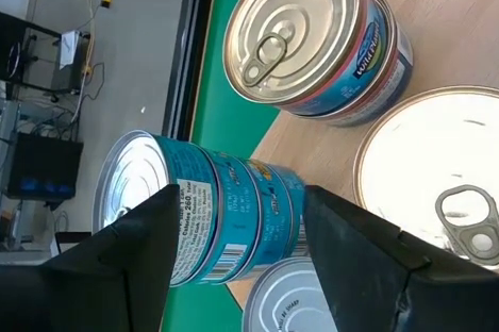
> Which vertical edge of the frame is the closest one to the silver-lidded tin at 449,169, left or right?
right
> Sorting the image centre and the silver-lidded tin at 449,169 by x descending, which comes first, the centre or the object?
the object
